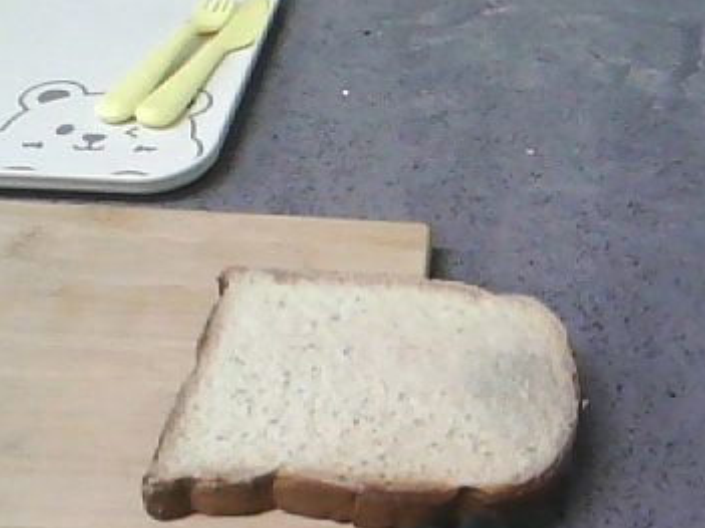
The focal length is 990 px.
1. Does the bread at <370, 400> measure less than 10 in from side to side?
Yep.
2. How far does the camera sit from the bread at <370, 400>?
I'd say 33.7 cm.
